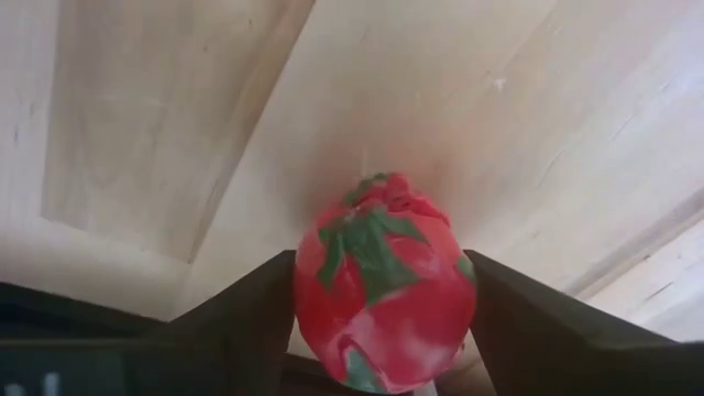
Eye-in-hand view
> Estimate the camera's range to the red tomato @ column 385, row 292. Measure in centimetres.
Depth: 7.4 centimetres.
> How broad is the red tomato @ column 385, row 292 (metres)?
Around 0.042 metres across.
